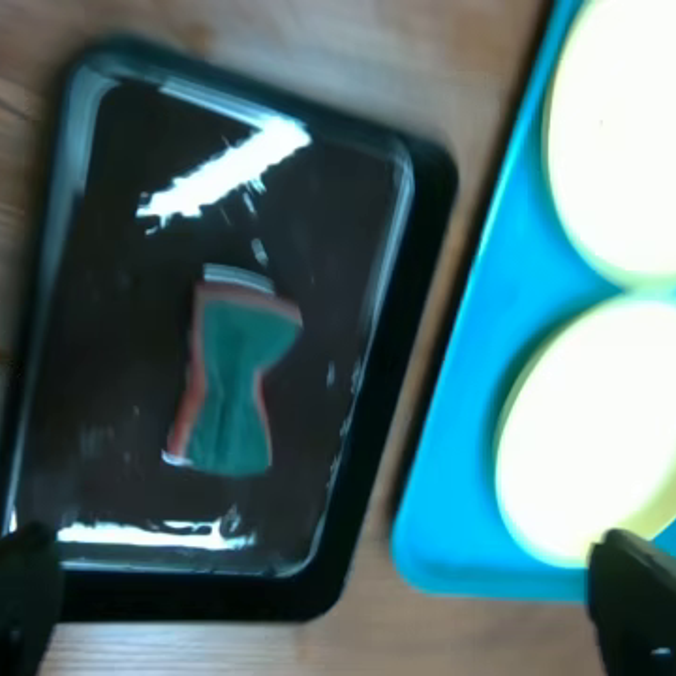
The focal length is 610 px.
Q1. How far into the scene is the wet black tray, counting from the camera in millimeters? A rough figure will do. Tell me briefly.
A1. From the lens, the wet black tray is about 299mm away.

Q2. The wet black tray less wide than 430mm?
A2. Yep

